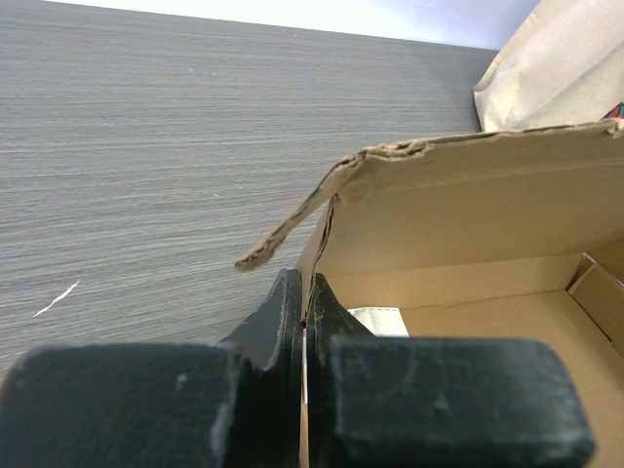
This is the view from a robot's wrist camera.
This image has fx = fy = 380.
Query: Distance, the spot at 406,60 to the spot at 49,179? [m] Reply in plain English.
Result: A string stretched from the spot at 406,60 to the spot at 49,179 would measure 0.423 meters.
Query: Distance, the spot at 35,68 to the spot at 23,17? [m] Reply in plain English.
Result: A string stretched from the spot at 35,68 to the spot at 23,17 would measure 0.081 meters.
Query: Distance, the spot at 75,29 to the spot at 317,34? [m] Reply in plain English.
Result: A string stretched from the spot at 75,29 to the spot at 317,34 would measure 0.260 meters.
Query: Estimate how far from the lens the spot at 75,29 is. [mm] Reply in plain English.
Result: The distance between the lens and the spot at 75,29 is 343 millimeters.
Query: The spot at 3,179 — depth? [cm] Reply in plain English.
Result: The camera sees the spot at 3,179 at a depth of 22.9 centimeters.
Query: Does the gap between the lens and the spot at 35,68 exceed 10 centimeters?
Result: yes
